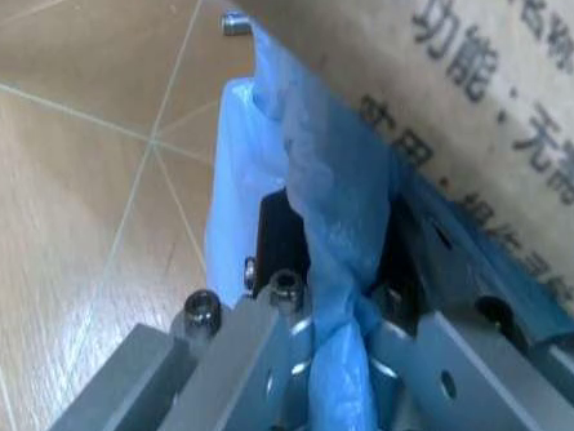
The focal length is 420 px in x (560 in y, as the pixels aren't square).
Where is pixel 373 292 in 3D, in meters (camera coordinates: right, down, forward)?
(0.020, 0.013, 0.098)

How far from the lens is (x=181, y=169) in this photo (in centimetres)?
34.3

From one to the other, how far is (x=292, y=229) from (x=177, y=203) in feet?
0.819

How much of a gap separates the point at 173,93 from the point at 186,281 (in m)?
0.129

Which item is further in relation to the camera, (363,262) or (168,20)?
(168,20)

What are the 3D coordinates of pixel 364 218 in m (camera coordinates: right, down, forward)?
(0.018, 0.000, 0.096)

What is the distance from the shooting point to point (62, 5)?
0.374 metres

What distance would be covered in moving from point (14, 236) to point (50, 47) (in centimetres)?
13.3

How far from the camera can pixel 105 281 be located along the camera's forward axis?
0.308m

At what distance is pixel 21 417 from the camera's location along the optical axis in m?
0.274

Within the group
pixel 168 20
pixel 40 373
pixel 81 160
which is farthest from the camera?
pixel 168 20

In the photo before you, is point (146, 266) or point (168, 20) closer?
point (146, 266)

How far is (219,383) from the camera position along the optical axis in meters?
0.074

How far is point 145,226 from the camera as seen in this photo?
325mm

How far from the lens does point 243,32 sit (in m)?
0.393

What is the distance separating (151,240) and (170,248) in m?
0.015

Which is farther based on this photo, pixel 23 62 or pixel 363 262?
pixel 23 62

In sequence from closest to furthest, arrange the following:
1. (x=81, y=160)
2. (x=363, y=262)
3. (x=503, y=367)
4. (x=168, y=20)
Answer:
(x=503, y=367), (x=363, y=262), (x=81, y=160), (x=168, y=20)

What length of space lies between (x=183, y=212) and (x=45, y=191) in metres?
0.106

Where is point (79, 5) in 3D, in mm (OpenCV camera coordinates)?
(-192, -145, 376)

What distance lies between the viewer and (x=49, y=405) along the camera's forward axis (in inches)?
11.03

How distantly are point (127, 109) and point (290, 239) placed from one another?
29.7 centimetres

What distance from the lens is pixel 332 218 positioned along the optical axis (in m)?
0.094
